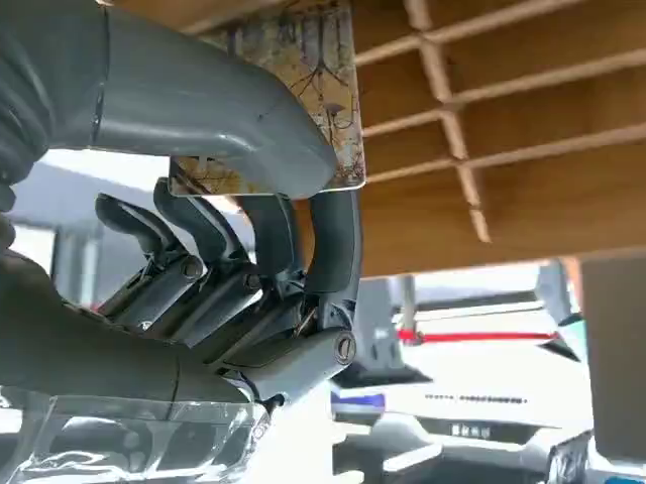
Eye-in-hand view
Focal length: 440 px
The range from the camera to point (403, 382) is 152 cm.
Looking through the camera, point (407, 371) is about 156 cm away.
The z-distance from the camera to point (372, 385) is 142 cm.
Point (612, 392) has a depth from the camera of 25 cm.
Point (403, 382) lies at a distance from point (372, 385) of about 16 cm.
